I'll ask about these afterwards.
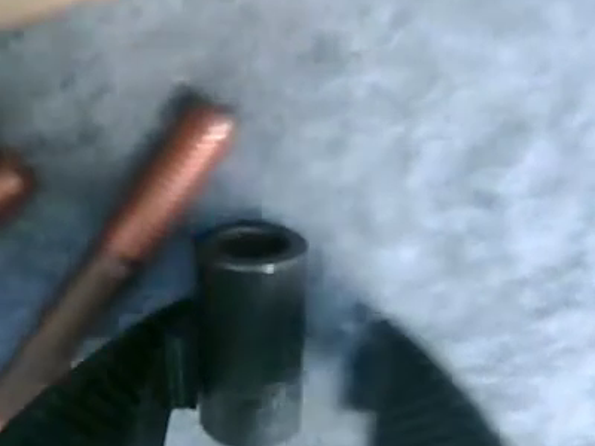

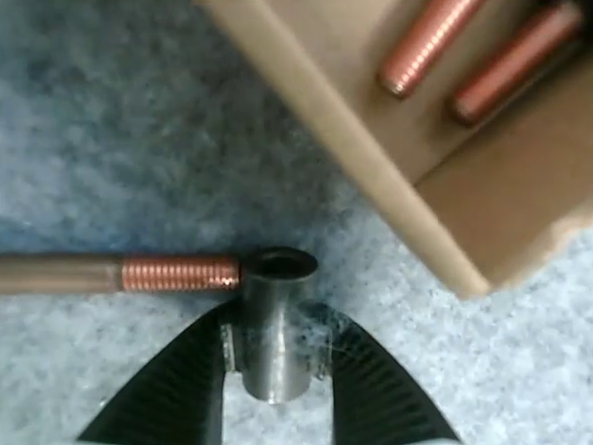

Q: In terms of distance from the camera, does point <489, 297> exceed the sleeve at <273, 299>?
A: Yes
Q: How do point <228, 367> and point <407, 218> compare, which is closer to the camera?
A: point <407, 218>
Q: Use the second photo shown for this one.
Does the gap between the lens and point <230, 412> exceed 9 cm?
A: Yes
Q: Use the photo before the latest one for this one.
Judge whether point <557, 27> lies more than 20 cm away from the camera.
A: No
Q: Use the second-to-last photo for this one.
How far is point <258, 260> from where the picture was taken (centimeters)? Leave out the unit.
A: 10.0
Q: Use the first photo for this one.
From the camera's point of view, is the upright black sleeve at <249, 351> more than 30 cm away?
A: No
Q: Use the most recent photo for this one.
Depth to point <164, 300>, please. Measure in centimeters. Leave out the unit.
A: 11.8
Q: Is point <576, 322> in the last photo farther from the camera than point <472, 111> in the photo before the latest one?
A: Yes
